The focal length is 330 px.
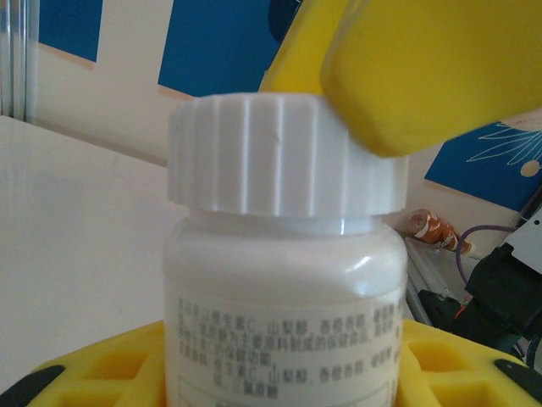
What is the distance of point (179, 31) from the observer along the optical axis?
0.561 metres

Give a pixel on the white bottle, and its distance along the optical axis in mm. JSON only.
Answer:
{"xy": [279, 289], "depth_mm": 55}

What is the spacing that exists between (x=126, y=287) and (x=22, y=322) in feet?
0.292

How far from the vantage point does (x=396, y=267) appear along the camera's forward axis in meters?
0.063

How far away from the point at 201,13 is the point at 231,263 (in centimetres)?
60.0

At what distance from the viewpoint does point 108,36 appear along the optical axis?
1.852 feet

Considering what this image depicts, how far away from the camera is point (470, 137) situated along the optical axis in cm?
62.5

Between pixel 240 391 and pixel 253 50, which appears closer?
pixel 240 391

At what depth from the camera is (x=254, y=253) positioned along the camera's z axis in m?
0.057

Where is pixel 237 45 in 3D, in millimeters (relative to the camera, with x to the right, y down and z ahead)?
(-58, -270, 568)

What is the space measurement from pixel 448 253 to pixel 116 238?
0.617 metres

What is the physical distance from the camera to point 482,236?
70.8cm

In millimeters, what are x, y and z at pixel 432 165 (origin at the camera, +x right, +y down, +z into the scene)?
(315, -73, 649)

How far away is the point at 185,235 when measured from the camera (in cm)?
6.4

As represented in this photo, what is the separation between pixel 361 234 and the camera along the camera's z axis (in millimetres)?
62

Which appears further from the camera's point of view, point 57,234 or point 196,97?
point 196,97

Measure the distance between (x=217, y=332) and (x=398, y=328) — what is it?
36 millimetres

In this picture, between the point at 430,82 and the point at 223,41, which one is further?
the point at 223,41
